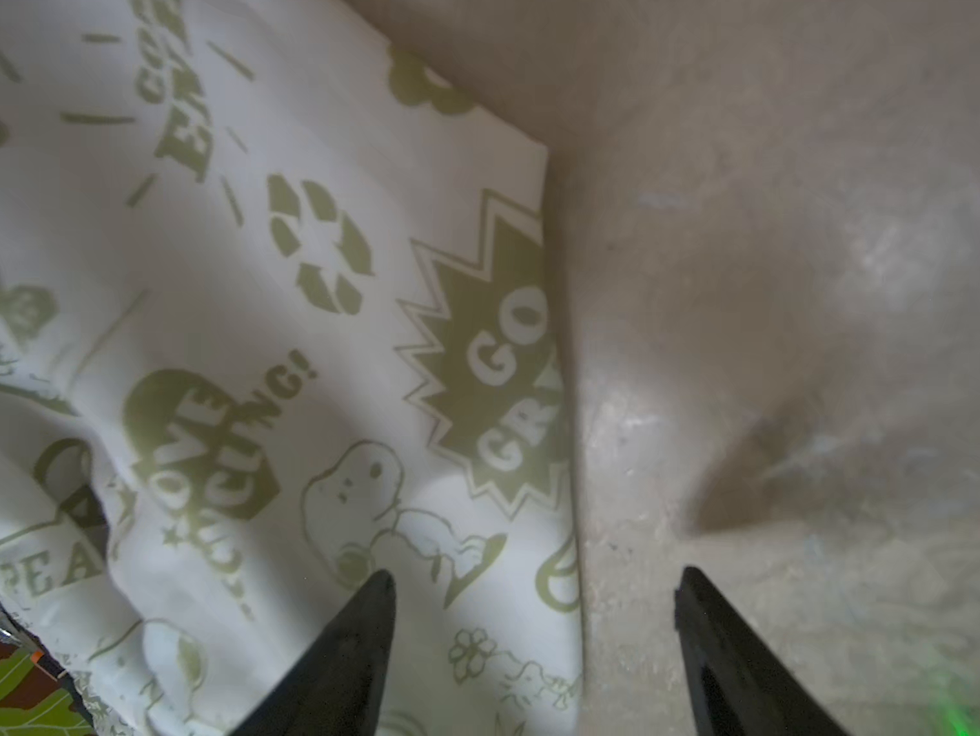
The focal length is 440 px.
In this image, the cloth at (240,373) sits on the gripper's left.
The axial distance from the jaws to the cloth at (240,373) is 0.6 inches.
